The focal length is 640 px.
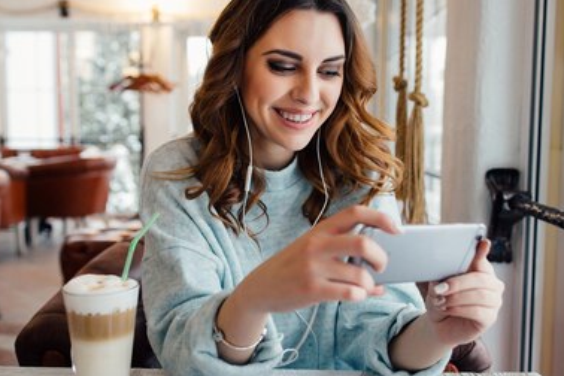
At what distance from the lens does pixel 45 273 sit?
4666 mm

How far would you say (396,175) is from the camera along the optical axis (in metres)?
1.30

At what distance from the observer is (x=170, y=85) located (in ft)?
22.3

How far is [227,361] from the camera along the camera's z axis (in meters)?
0.83

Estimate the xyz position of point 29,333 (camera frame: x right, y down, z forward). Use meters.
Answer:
(-0.48, 0.28, 1.20)

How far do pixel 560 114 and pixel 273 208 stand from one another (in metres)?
0.64

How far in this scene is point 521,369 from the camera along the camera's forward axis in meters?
1.47

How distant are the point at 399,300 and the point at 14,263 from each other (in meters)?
4.54

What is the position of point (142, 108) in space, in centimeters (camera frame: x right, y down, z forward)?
(-168, -96, 764)

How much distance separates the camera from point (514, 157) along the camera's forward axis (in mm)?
1419

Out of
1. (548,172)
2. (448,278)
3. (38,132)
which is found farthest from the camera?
(38,132)

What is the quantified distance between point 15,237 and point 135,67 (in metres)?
2.83

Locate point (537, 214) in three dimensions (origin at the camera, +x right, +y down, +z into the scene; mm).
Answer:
(476, 49, 1212)

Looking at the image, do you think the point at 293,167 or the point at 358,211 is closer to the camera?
the point at 358,211

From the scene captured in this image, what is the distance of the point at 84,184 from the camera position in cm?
550

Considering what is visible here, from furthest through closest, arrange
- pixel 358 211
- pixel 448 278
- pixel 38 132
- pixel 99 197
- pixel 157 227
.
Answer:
pixel 38 132, pixel 99 197, pixel 157 227, pixel 448 278, pixel 358 211

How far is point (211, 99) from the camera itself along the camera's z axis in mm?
1133

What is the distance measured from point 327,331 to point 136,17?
22.8ft

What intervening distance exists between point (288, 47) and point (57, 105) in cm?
705

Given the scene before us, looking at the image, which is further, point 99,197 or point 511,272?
point 99,197

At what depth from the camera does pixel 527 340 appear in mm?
1437

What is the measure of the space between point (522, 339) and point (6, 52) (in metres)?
7.45

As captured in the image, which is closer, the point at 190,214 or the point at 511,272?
the point at 190,214
